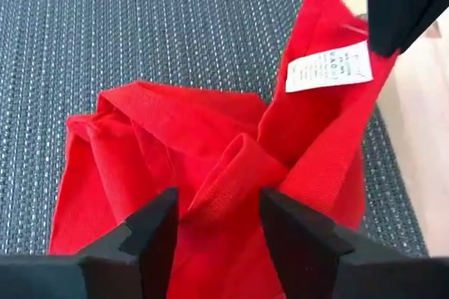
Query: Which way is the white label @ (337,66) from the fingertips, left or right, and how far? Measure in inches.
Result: Roughly 2.4in to the right for the white label @ (337,66).
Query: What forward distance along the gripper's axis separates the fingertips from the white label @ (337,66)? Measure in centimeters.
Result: 4.5cm or so.
